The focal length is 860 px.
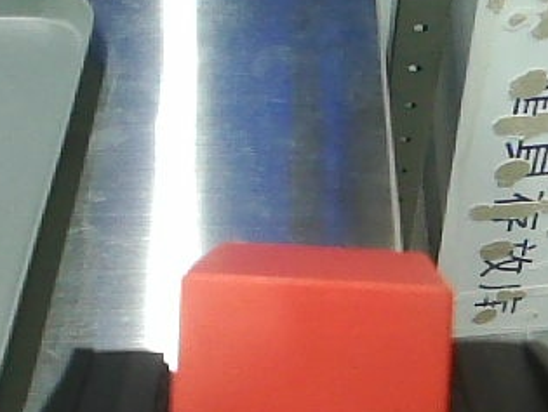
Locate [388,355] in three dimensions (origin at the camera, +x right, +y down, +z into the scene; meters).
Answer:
(0.014, 0.018, 0.104)

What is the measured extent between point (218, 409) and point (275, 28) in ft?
1.106

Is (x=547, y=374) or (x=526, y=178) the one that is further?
(x=526, y=178)

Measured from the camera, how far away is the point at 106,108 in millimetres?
388

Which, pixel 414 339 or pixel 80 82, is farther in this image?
pixel 80 82

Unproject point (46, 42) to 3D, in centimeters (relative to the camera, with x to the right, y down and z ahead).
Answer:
(-10.8, -7.8, 41.1)

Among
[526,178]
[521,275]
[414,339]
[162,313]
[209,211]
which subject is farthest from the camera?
[521,275]

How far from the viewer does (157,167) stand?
1.197 feet

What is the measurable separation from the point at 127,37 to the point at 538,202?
72.2cm

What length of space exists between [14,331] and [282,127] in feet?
0.461

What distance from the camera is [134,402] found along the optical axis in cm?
10.4

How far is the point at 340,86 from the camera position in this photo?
395 mm

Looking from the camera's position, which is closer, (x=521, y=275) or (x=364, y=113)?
(x=364, y=113)

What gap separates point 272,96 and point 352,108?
0.123 feet

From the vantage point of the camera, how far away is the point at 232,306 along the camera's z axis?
10.5 cm

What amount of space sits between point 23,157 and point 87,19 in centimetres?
8.0

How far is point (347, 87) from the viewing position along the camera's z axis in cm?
39.4

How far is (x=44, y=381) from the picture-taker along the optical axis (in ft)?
1.005

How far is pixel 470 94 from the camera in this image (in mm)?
897

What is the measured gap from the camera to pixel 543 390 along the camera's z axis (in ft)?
0.341

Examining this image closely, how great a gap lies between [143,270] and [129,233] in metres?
0.019

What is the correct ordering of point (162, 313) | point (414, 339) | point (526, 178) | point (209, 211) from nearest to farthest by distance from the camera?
point (414, 339) → point (162, 313) → point (209, 211) → point (526, 178)

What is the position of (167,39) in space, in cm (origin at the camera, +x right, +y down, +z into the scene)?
(-5.2, -8.2, 42.0)
